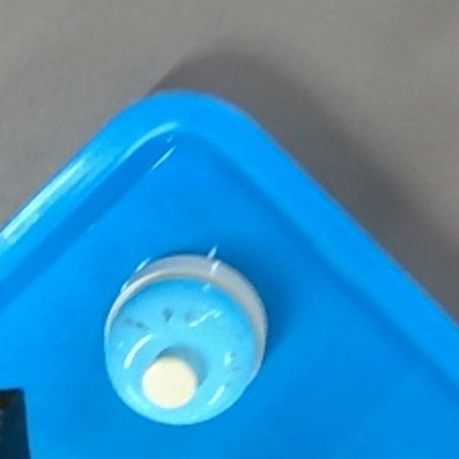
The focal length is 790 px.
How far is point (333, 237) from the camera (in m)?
0.29
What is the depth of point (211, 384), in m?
0.29
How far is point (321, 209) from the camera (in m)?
0.28
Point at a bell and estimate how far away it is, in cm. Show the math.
Location: (182, 341)
Endpoints: (135, 411), (232, 267)
Apparent size = sqrt((232 - 135)**2 + (411 - 267)**2) = 174 px
Real size ~ 6.4 cm
Depth = focal length * real size / apparent size = 790 * 6.4 / 174 = 29.1 cm
